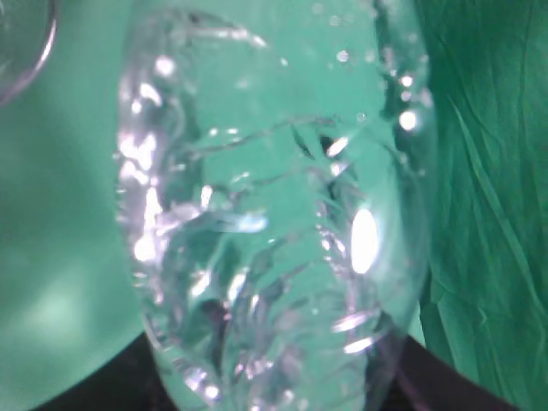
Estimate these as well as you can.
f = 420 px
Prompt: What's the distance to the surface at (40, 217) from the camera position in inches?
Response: 6.4 inches

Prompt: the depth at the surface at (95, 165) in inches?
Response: 7.3 inches

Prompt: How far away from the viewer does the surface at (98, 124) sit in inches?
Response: 7.5 inches

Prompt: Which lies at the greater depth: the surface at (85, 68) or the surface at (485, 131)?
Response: the surface at (485, 131)

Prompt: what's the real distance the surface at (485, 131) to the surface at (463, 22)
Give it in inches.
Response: 4.4 inches

